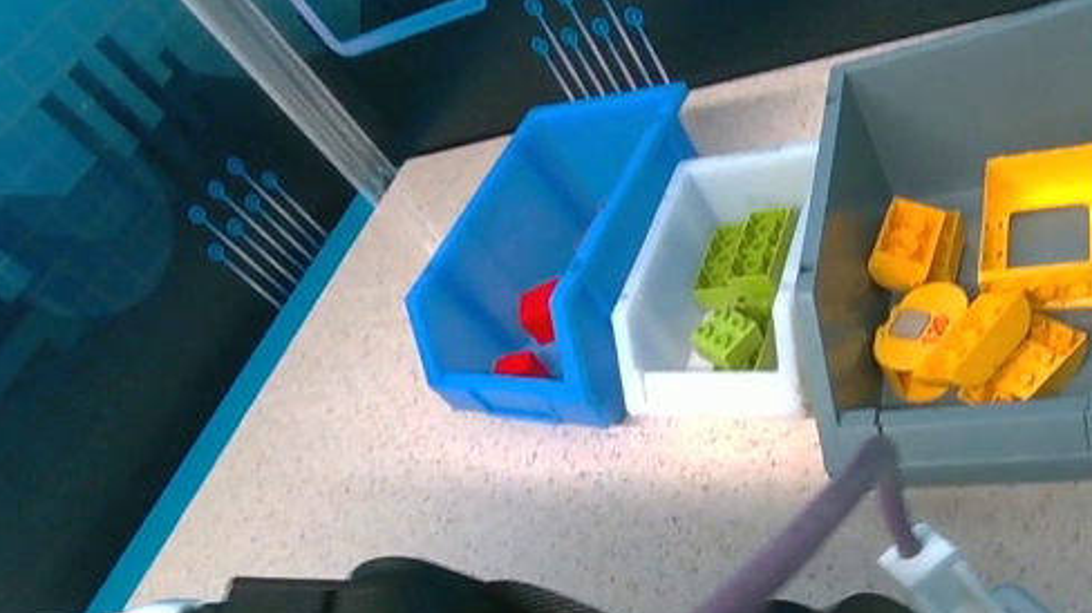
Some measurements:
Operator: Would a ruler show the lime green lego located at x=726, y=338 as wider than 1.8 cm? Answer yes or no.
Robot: Yes
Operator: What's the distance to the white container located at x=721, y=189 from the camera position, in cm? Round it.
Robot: Relative to the camera, the white container located at x=721, y=189 sits at a depth of 61 cm.
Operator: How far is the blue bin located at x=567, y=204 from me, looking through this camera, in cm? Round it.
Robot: Relative to the camera, the blue bin located at x=567, y=204 sits at a depth of 74 cm.
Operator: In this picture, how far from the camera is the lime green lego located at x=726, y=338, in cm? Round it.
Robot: Seen from the camera, the lime green lego located at x=726, y=338 lies at a depth of 54 cm.
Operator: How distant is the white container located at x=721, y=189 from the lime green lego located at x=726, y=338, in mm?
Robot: The direct distance between the lime green lego located at x=726, y=338 and the white container located at x=721, y=189 works out to 130 mm.
